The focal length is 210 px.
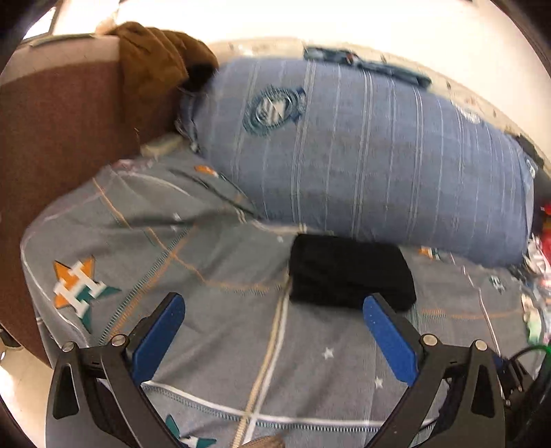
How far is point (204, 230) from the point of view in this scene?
398mm

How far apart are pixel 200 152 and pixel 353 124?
16.32 inches

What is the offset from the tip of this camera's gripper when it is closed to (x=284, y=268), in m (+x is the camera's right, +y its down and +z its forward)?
(0.019, 0.032, 0.256)

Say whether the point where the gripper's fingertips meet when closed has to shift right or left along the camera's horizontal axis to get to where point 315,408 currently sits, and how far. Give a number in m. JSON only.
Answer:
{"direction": "right", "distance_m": 0.048}

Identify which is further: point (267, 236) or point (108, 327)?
point (267, 236)

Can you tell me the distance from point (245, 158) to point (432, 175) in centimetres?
49.7

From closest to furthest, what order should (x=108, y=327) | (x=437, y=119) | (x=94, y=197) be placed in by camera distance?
1. (x=108, y=327)
2. (x=94, y=197)
3. (x=437, y=119)

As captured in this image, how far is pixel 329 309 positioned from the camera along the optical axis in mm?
308

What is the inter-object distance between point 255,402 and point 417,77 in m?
0.818

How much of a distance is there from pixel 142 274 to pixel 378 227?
0.522 metres

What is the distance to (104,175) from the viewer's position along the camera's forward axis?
0.320m

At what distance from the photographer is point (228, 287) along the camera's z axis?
1.110ft

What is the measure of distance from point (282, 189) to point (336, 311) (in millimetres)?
320

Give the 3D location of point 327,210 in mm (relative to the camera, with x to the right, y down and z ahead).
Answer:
(130, -54, 512)

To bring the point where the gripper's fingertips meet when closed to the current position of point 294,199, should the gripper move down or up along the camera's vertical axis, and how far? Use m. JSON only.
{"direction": "up", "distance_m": 0.116}

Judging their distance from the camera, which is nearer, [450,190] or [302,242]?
[302,242]

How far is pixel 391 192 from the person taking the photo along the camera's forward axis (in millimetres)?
464

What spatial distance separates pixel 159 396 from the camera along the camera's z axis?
16.9 cm

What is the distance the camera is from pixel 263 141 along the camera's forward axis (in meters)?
0.496

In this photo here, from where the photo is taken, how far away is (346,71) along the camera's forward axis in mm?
423

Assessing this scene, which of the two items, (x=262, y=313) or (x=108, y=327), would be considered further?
(x=262, y=313)

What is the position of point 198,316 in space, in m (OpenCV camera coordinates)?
(-0.113, 0.126, 0.282)

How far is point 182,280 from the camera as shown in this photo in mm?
303

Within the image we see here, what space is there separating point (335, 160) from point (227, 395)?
504 mm

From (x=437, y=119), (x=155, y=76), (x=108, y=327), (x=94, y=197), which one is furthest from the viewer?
(x=437, y=119)

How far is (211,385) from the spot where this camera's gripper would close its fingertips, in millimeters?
181

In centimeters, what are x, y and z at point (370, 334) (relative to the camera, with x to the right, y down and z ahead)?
(14.2, 15.1, 26.5)
